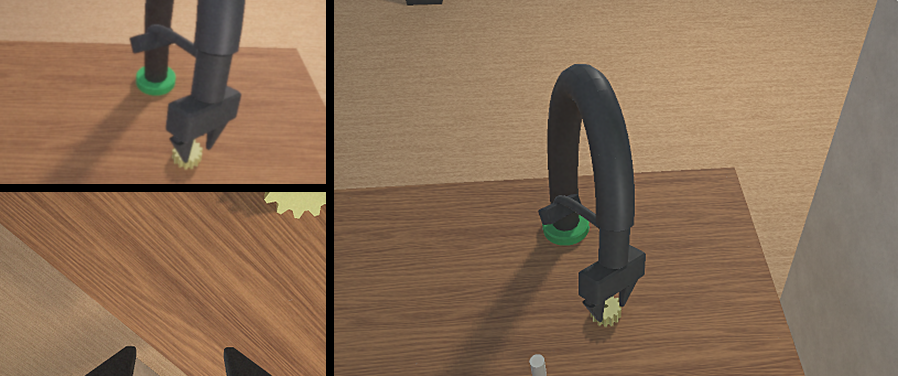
Operator: the depth at the spot at pixel (24,297)? No need to be exact.
Robot: about 1503 millimeters
Operator: Tell me the distance from the viewpoint to the spot at pixel (238,269). No need to be exact.
Robot: about 252 millimeters
Operator: Checking: how far is the spot at pixel (204,289) from my camera right now? No need to be exact.
Robot: about 274 millimeters
Operator: I need to know which is nearer the camera, the spot at pixel (31,201) or the spot at pixel (297,224).
Robot: the spot at pixel (297,224)
Operator: Find the depth of the spot at pixel (81,303). No need to be exact.
Robot: about 1418 millimeters
